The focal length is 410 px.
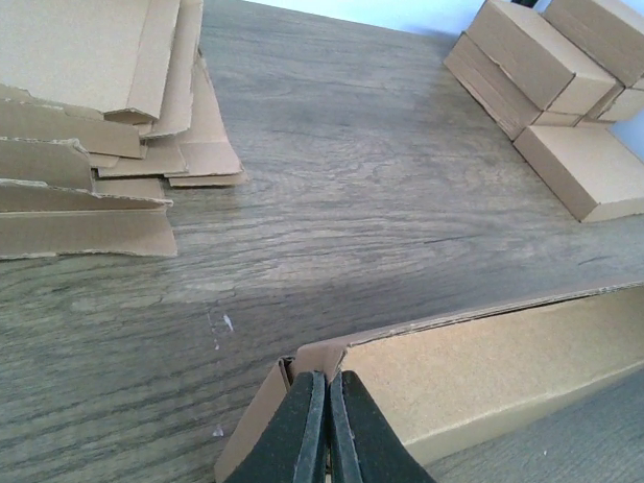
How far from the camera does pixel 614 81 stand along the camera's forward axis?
515 millimetres

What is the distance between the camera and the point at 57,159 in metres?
0.20

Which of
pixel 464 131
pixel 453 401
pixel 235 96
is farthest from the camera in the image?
pixel 464 131

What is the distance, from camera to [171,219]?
0.28 meters

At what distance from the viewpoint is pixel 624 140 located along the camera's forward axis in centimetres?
62.0

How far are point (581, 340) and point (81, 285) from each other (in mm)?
249

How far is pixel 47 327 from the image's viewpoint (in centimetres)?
21.3

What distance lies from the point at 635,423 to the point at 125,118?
44.5 centimetres

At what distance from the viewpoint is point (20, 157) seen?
19.5cm

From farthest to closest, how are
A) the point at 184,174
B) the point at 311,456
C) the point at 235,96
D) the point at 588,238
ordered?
the point at 588,238, the point at 235,96, the point at 184,174, the point at 311,456

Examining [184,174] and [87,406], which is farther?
[184,174]

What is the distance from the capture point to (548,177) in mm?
504

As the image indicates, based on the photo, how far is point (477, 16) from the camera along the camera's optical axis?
578mm

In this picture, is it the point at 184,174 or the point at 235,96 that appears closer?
the point at 184,174

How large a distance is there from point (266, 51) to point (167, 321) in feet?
1.16

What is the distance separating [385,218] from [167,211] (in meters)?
0.18

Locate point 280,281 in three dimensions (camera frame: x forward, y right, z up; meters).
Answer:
(0.282, -0.029, -0.027)

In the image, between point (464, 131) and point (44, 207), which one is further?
point (464, 131)

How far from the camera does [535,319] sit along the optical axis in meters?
0.15

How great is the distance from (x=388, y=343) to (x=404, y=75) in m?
0.52

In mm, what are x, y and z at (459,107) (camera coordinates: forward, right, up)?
(559, 189, 183)

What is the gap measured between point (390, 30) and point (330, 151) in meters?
0.36

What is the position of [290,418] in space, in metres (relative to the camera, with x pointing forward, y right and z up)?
(0.068, -0.005, -0.030)
